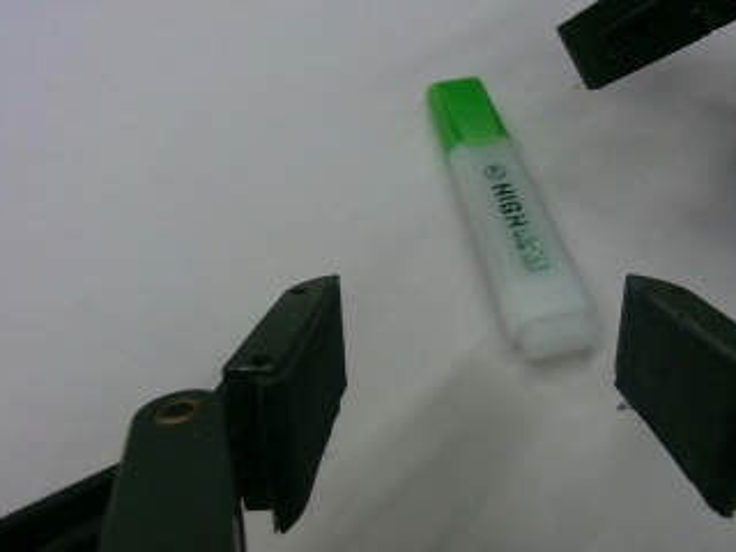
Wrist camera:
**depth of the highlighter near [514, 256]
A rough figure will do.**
6 inches

